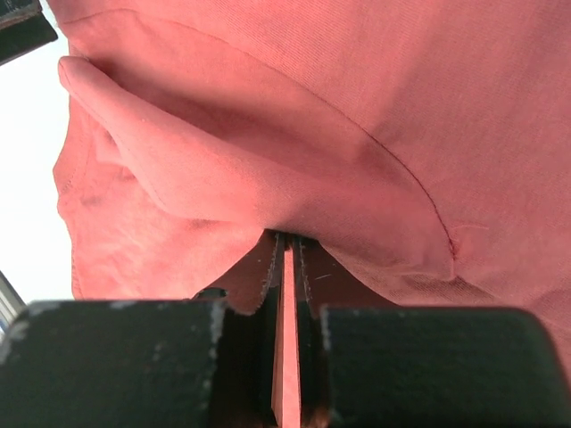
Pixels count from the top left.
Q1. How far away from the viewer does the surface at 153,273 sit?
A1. 24.6 cm

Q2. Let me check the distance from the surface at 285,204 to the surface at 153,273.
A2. 14.3 cm

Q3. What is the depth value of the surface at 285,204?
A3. 15.2 cm

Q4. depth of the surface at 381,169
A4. 14.6 cm

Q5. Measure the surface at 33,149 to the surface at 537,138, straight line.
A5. 37.3 cm

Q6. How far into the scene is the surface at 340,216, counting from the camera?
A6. 14.6 cm

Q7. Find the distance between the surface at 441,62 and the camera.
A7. 12.2 cm

